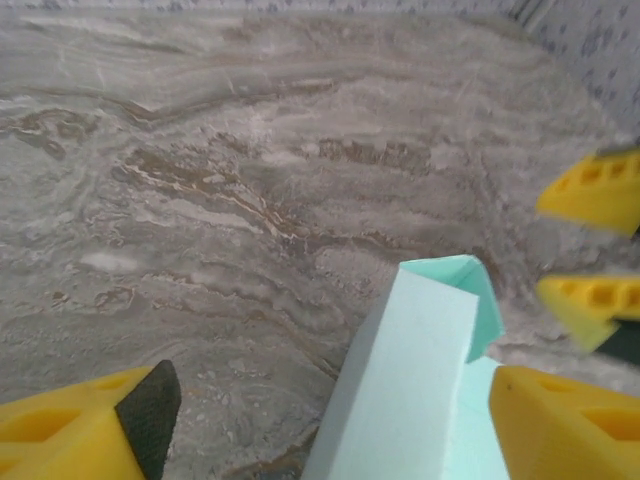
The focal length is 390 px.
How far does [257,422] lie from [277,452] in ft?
0.065

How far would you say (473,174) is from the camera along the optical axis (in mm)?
402

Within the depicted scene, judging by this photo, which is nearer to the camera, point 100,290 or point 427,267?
point 427,267

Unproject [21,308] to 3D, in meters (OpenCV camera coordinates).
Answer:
(-0.171, 0.038, 0.219)

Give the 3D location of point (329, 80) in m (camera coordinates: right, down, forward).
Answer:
(0.005, -0.168, 0.411)

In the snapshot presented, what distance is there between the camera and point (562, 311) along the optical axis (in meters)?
0.192

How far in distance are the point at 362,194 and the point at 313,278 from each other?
9.7cm

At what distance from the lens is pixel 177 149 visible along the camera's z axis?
30.7 cm

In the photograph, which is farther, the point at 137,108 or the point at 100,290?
the point at 137,108

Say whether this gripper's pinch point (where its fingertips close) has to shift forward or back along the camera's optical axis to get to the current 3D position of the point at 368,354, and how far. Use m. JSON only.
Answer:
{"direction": "forward", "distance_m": 0.067}

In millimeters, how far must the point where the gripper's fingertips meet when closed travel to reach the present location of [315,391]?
162

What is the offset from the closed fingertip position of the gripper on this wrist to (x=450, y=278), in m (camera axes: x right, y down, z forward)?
(0.064, -0.015, 0.110)

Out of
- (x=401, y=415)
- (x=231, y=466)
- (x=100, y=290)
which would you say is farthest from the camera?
(x=100, y=290)

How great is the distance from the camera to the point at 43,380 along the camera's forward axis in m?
0.205

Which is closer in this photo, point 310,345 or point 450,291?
point 450,291

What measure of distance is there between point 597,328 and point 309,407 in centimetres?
15.9

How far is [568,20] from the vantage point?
25.41 inches

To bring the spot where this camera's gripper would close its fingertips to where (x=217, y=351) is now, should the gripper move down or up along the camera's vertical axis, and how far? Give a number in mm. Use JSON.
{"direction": "down", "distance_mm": 33}

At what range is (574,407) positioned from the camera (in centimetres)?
6.8

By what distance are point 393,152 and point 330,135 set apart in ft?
0.212

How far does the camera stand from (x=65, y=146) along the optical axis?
0.280 metres

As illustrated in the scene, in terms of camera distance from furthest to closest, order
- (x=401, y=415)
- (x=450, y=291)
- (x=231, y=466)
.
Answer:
1. (x=231, y=466)
2. (x=450, y=291)
3. (x=401, y=415)

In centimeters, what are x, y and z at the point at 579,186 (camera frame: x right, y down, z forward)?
(13.9, -3.0, 21.2)

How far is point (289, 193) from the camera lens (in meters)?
0.318

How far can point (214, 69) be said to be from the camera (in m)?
0.368

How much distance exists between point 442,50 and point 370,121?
0.213 metres

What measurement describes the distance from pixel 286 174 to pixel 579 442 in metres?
0.290
